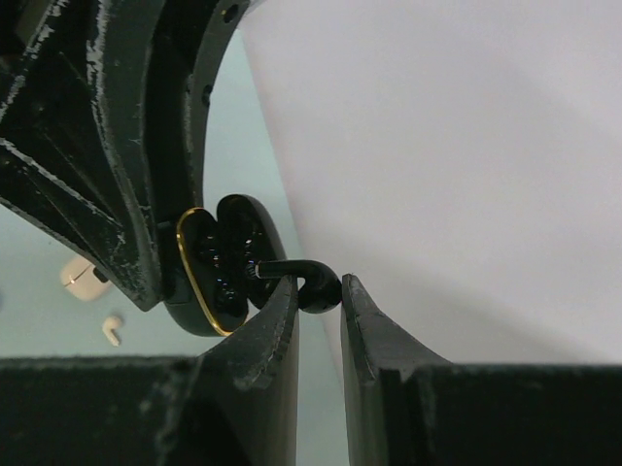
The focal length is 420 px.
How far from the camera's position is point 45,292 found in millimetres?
396

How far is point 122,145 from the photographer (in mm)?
137

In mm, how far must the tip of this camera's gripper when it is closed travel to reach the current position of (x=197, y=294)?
48

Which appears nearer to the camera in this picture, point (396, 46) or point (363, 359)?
point (363, 359)

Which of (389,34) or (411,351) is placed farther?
(389,34)

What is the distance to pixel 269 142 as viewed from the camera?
77.3 centimetres

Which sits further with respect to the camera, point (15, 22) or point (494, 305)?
point (494, 305)

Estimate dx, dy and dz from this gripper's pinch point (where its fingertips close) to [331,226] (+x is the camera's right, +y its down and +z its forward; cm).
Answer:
(3.3, -2.9, 57.8)

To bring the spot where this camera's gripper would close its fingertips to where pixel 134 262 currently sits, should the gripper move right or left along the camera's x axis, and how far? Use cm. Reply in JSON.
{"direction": "left", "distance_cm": 6.9}

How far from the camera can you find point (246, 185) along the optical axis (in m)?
0.682

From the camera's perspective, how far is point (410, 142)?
651 millimetres

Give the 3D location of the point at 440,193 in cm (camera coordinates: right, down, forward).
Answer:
(19.8, -6.0, 63.3)

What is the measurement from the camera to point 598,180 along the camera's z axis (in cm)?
53.3

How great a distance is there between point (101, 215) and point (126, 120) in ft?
0.121

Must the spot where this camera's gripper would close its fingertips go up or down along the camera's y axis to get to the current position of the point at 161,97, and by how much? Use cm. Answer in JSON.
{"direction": "up", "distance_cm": 6.8}

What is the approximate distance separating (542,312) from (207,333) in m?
0.551

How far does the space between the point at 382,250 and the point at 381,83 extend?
10.67 inches

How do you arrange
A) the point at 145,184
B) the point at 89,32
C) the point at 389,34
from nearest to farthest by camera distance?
the point at 89,32 → the point at 145,184 → the point at 389,34

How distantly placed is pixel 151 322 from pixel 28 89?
0.388 metres

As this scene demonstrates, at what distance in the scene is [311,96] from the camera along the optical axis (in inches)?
28.78

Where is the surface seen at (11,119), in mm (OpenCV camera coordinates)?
(-94, -36, 133)

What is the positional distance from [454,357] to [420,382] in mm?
660

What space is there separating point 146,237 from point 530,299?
1.881 feet

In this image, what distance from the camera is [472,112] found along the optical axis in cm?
60.3

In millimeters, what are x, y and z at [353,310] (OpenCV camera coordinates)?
(11, 20, 106)

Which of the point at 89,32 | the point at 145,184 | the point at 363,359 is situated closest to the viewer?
the point at 363,359

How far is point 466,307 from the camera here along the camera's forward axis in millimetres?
625
